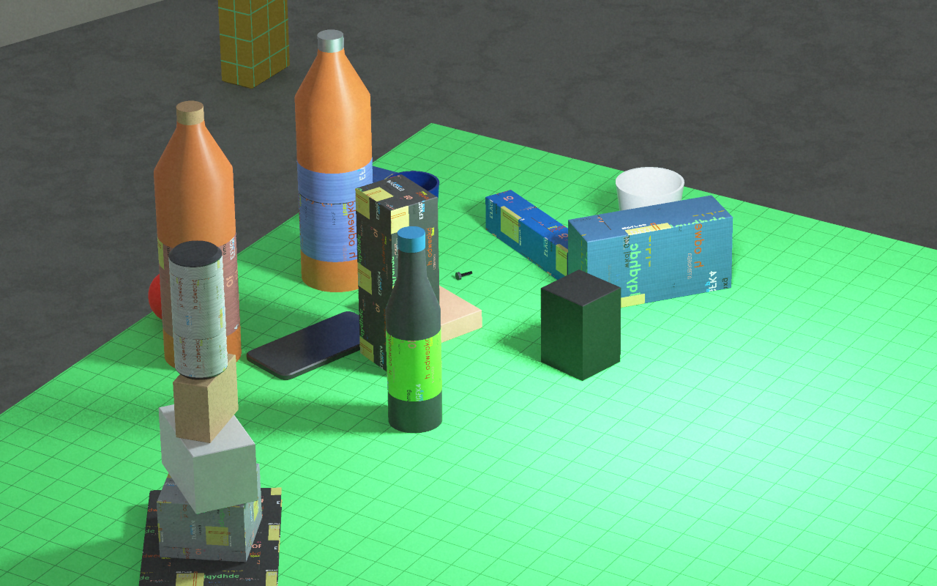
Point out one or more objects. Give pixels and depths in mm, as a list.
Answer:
- box (528,231): 4270 mm

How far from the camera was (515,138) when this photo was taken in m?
6.45

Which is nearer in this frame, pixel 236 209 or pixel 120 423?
pixel 120 423

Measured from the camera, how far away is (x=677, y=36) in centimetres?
684.3

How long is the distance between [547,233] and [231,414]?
0.71 metres

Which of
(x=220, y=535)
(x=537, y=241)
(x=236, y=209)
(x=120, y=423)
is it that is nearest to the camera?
(x=220, y=535)

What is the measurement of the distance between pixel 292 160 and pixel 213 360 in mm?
2811

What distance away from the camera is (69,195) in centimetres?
626.0

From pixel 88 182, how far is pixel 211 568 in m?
2.73

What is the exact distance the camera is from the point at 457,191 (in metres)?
4.46

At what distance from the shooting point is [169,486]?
3.67m

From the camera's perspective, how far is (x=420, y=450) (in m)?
3.89

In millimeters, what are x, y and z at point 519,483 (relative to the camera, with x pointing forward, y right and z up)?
(3823, 54, -204)

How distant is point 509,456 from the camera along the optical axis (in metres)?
3.88

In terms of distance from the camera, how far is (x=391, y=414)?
12.892 feet

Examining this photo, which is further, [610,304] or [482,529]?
[610,304]

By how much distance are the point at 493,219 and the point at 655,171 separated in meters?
0.21

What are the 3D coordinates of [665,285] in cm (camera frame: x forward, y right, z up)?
(418.4, 23.1, 0.9)
